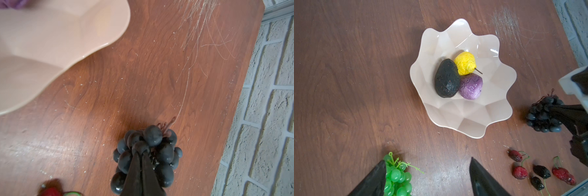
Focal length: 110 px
What vertical offset, in the gripper frame, lies between the green grapes located at (396, 176) and the gripper's approach axis, in centimeters? No need to be exact.
Answer: down 11
How far is it, along the gripper's heading, from the fingertips to the green grapes located at (396, 176), in centimeters? No need to be exact. Just the number.
Answer: 5
By how much, and which way, is the green grapes located at (396, 176) off to the side of the gripper, in centimeters? No need to be exact.
Answer: left 5
